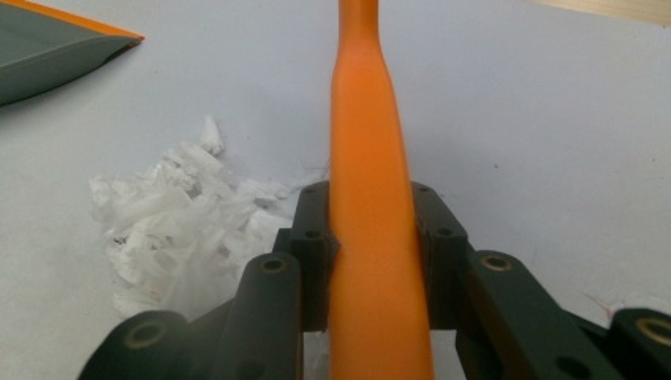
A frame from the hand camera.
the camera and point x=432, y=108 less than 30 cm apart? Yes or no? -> Yes
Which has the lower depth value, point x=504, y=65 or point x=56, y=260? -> Point x=56, y=260
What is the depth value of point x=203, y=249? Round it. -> 14 cm
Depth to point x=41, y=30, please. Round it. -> 27 cm
